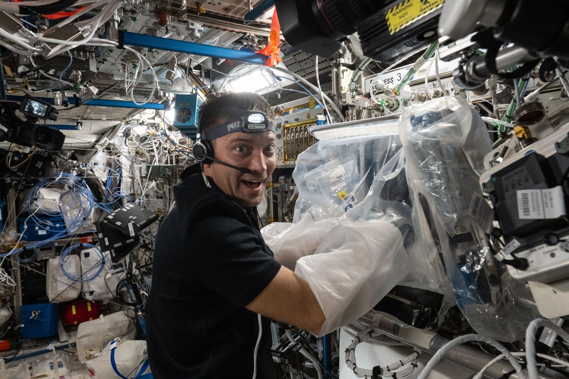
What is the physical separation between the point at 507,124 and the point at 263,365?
1.23 m

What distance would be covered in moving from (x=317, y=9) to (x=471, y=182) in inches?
27.0

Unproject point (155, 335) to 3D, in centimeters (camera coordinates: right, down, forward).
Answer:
(-54, 61, 136)

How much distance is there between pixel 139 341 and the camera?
398 centimetres

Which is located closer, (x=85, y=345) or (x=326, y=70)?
(x=326, y=70)

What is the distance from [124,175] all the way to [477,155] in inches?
233

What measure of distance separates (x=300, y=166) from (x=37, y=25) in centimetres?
176

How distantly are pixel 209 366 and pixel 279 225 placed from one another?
78 cm

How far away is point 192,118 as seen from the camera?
6.35 feet

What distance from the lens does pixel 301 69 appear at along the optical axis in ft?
7.56

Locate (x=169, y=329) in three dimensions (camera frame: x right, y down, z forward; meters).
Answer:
(-0.44, 0.53, 1.24)

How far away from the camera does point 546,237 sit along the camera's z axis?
641 millimetres

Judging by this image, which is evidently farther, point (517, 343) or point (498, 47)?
point (517, 343)

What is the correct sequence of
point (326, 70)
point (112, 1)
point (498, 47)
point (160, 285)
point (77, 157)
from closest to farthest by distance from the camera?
point (498, 47) < point (160, 285) < point (112, 1) < point (326, 70) < point (77, 157)

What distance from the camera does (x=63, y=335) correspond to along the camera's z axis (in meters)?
4.90

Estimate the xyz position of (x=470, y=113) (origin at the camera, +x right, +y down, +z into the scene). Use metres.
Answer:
(0.58, -0.24, 1.02)

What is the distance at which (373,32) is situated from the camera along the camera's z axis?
77cm

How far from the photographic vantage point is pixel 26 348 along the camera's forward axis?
4633mm

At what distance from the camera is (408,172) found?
107 centimetres

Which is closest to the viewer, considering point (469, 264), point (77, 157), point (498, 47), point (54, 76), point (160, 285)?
point (498, 47)

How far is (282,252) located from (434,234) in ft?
2.16

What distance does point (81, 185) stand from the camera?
534cm
